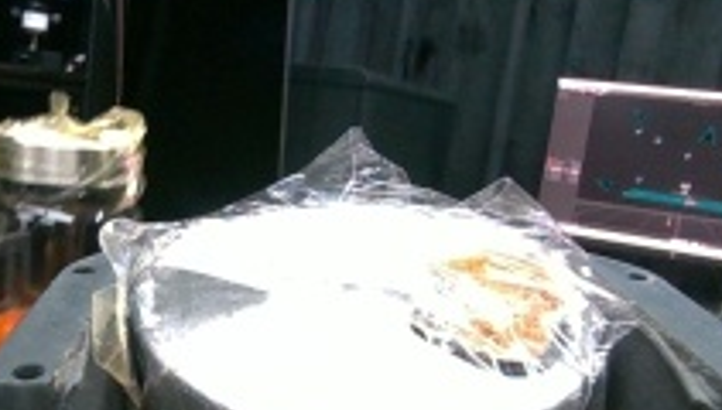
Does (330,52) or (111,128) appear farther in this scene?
(330,52)

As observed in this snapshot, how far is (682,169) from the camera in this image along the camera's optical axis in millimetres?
1829

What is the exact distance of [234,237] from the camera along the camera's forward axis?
0.10 metres

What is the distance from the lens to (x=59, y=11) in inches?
52.01

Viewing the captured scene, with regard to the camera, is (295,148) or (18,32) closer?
(18,32)

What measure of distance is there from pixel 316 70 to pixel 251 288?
5.455 ft

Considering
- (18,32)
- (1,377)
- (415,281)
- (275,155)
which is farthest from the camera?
(275,155)

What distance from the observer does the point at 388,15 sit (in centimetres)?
231.4

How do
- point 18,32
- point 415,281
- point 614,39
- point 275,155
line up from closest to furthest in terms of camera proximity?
point 415,281 → point 18,32 → point 275,155 → point 614,39

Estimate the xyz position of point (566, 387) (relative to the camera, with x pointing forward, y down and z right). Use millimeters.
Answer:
(77, 19, 21)

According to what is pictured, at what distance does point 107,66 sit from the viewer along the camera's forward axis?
1.38 meters

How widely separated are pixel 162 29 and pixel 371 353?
56.59 inches

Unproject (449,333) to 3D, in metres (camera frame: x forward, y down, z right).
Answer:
(0.082, 0.014, 0.009)

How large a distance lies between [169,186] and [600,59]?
1237 millimetres

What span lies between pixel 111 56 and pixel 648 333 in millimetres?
1422

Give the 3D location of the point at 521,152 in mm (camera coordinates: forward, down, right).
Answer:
(2182, -147, 449)

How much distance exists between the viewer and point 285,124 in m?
1.61

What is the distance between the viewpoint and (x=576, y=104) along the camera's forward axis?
1.92 meters

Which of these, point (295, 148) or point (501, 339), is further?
point (295, 148)

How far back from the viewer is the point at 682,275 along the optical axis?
189.5cm

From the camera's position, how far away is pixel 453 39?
2.26 metres

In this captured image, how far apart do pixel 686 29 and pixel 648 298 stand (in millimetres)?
2113

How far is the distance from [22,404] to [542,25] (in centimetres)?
222.1
